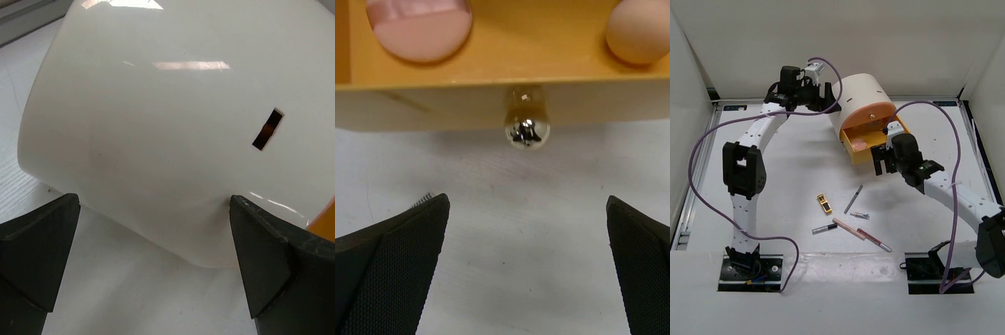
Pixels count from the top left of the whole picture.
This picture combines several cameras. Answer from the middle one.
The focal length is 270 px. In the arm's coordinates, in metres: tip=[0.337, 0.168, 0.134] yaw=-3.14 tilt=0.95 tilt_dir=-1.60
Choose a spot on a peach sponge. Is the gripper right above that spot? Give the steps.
Peach sponge: pixel (643, 28)
Going straight down, the gripper lands at: (525, 196)
Error right in the picture: about 0.061 m
Error up in the picture: about 0.094 m
Picture right, in the arm's axes = (cos(yaw), sin(yaw)) = (cos(-3.14), sin(-3.14)) = (-1.000, -0.002)
Picture up, in the arm's axes = (-sin(yaw), cos(yaw)) = (0.002, -1.000)
Move = error right * picture right + error up * picture up = 0.061 * (-1.000, -0.002) + 0.094 * (0.002, -1.000) = (-0.061, -0.094) m
Goal = tip + move = (0.337, 0.168) + (-0.061, -0.094) = (0.276, 0.074) m
Distance to move = sqrt((-0.061)^2 + (-0.094)^2) = 0.112 m
Lined up (within 0.02 m)? 0.112 >= 0.02, so no
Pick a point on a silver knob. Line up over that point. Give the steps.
Silver knob: pixel (526, 129)
Going straight down, the gripper lands at: (525, 196)
Error right in the picture: about -0.001 m
Error up in the picture: about 0.035 m
Picture right, in the arm's axes = (cos(yaw), sin(yaw)) = (cos(-3.14), sin(-3.14)) = (-1.000, -0.002)
Picture up, in the arm's axes = (-sin(yaw), cos(yaw)) = (0.002, -1.000)
Move = error right * picture right + error up * picture up = -0.001 * (-1.000, -0.002) + 0.035 * (0.002, -1.000) = (0.001, -0.035) m
Goal = tip + move = (0.337, 0.168) + (0.001, -0.035) = (0.338, 0.133) m
Distance to move = sqrt(0.001^2 + (-0.035)^2) = 0.035 m
Lined up before the move (within 0.02 m)? 0.035 >= 0.02, so no
